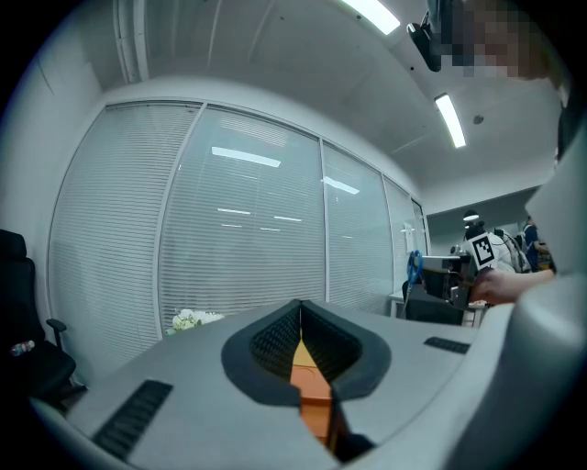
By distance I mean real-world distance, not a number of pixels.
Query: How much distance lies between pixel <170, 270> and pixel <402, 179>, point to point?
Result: 3399mm.
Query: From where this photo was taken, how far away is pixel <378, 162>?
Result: 1783mm.
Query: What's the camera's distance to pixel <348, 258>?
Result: 1157mm.
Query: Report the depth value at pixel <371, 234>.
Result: 1370mm.
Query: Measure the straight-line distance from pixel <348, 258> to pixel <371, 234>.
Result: 461mm.
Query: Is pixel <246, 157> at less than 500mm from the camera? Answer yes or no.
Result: No.
